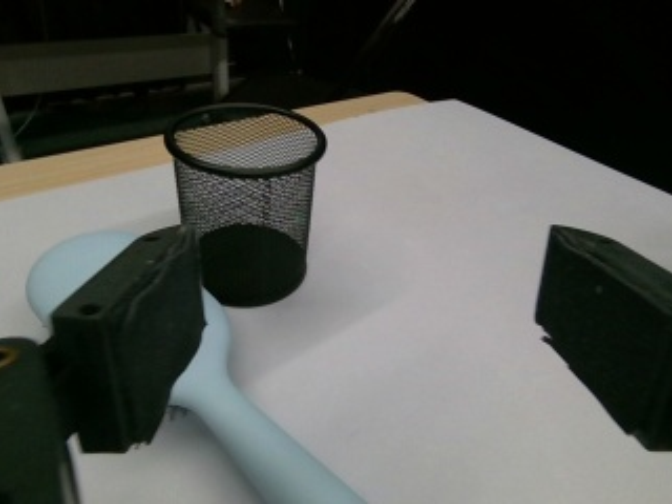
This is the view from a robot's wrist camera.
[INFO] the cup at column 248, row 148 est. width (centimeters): 7.5
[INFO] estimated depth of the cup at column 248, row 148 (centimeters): 29.8
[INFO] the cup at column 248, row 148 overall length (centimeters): 12.7
